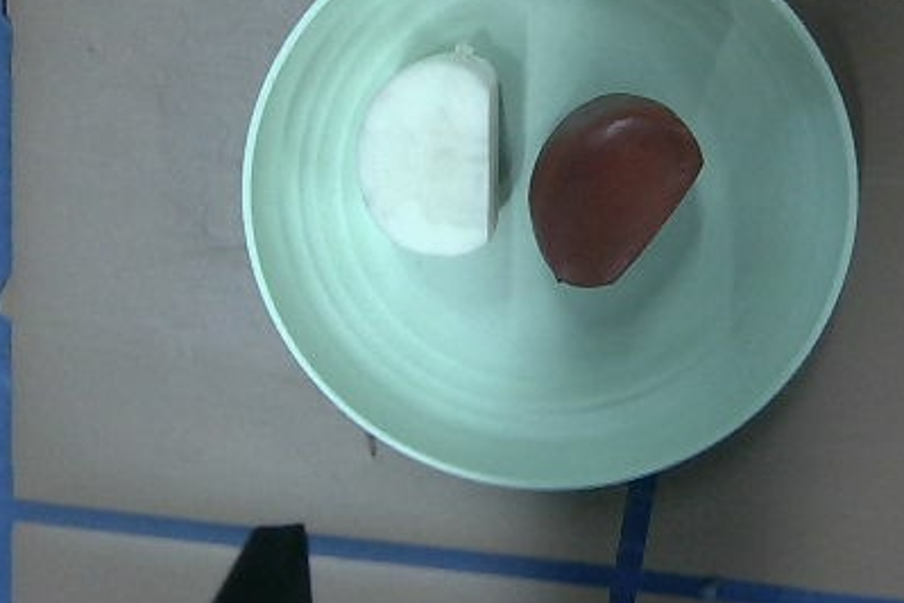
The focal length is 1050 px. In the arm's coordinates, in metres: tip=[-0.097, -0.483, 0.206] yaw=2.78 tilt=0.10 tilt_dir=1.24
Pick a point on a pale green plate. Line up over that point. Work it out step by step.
Pale green plate: at (517, 379)
Spot straight below the gripper: (582, 240)
Gap right in the image ≈ -0.022 m
Gap up in the image ≈ -0.063 m
Image right, in the arm's axes = (cos(yaw), sin(yaw)) = (cos(2.78), sin(2.78)) = (-0.935, 0.354)
Image up, in the arm's axes = (-sin(yaw), cos(yaw)) = (-0.354, -0.935)
Move = gap right × image right + gap up × image up = -0.022 × (-0.935, 0.354) + (-0.063) × (-0.354, -0.935) = (0.043, 0.051) m
Target = tip + move = (-0.097, -0.483) + (0.043, 0.051) = (-0.054, -0.432) m
Length of the move = √(0.043² + 0.051²) = 0.067 m
Already lined up (within 0.02 m)? 0.067 ≥ 0.02, so no
